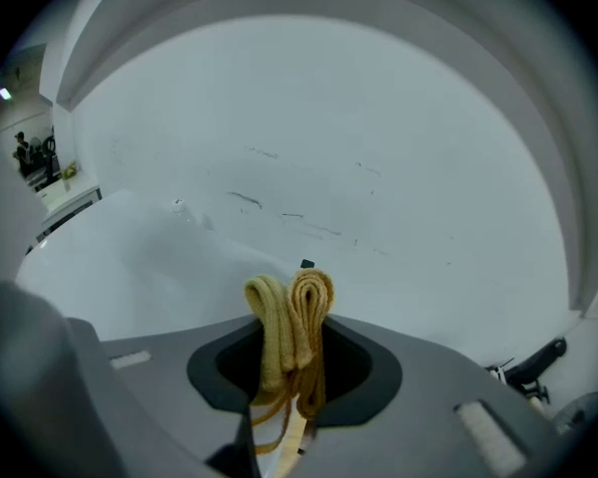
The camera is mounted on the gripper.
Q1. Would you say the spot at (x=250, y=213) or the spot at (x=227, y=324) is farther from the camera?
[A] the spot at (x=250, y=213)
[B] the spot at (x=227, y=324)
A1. [A] the spot at (x=250, y=213)

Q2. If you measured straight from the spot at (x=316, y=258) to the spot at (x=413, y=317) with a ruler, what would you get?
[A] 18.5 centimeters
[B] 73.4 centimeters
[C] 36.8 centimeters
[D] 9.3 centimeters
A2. [C] 36.8 centimeters

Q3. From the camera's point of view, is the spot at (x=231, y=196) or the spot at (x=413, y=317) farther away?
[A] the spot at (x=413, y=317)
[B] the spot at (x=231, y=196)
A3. [A] the spot at (x=413, y=317)

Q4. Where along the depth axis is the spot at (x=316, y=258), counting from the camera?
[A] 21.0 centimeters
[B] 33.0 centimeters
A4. [B] 33.0 centimeters

